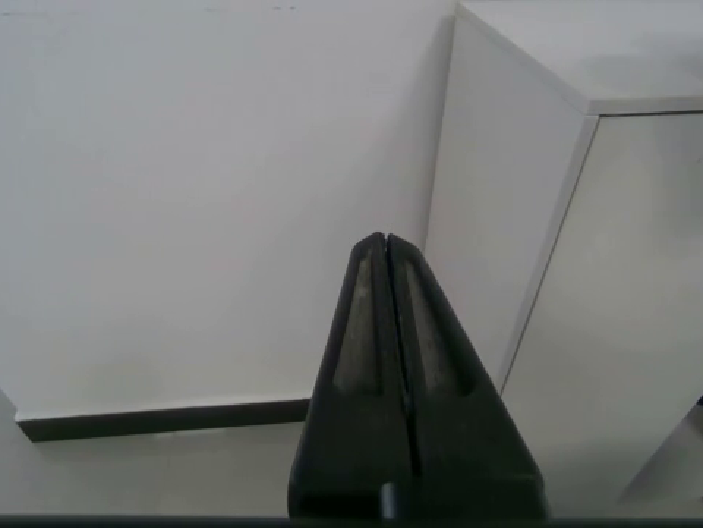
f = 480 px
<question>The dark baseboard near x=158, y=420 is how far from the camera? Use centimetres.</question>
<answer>91.5 centimetres</answer>
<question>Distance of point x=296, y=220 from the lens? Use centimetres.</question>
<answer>67.4 centimetres</answer>
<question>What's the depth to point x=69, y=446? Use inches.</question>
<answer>35.9 inches</answer>
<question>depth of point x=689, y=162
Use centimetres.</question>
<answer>34.9 centimetres</answer>
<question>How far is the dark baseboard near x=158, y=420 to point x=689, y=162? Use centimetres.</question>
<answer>92.4 centimetres</answer>
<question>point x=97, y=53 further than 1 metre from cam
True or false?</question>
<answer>false</answer>
